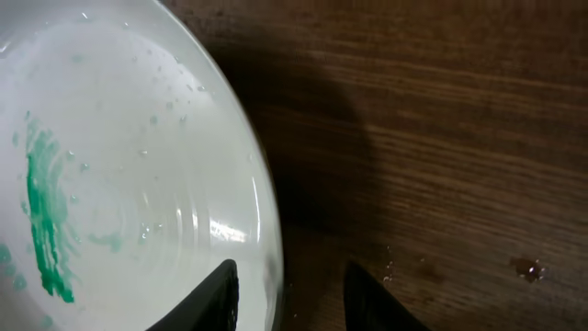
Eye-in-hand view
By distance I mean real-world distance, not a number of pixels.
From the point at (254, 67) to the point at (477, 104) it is 0.09 metres.
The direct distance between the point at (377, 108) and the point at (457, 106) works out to 0.03 metres.
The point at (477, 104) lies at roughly 0.10 metres from the camera.
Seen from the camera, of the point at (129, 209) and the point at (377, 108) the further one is the point at (129, 209).
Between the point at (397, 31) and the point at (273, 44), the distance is 0.05 metres.
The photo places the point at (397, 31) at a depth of 0.11 metres.
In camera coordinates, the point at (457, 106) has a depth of 0.10 metres.
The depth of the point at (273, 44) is 0.12 metres.
